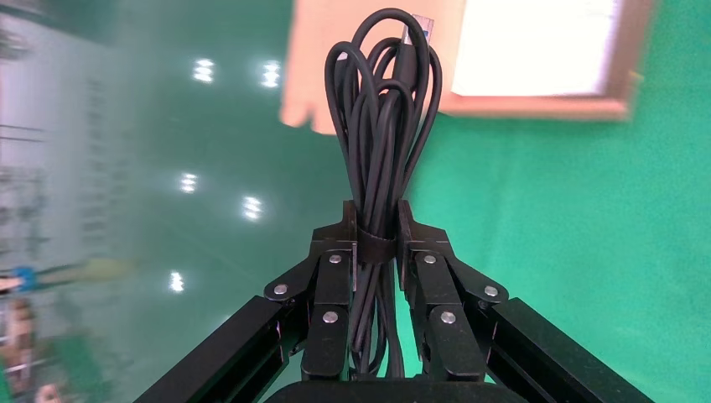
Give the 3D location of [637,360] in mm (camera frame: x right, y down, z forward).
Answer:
(257, 141, 330)

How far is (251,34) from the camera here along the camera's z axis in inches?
24.57

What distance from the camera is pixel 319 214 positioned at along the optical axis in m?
0.55

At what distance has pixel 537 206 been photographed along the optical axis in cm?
37.4

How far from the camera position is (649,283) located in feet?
1.06

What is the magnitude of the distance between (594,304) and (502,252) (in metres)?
0.10

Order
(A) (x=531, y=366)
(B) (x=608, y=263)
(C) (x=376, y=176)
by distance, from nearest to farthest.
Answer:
1. (A) (x=531, y=366)
2. (C) (x=376, y=176)
3. (B) (x=608, y=263)

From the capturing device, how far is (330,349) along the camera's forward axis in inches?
3.33

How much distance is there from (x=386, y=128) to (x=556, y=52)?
305mm

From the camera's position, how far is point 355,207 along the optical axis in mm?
163

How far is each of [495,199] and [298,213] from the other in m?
0.30

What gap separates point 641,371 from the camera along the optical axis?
0.33 metres

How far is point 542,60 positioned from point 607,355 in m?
0.29

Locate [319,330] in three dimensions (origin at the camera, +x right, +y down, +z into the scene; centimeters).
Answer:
(-0.9, 3.1, 9.1)

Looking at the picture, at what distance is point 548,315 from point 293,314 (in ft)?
1.15

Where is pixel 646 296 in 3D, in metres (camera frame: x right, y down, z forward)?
(0.260, 0.081, 0.323)

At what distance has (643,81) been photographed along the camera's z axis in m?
0.32

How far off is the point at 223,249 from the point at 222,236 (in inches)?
1.02

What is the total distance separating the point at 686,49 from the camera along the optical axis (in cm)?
30.1

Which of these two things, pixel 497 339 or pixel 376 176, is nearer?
pixel 497 339

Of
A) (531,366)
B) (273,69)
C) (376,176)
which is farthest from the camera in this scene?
(273,69)

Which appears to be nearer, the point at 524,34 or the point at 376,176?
the point at 376,176

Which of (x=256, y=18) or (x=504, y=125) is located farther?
(x=256, y=18)
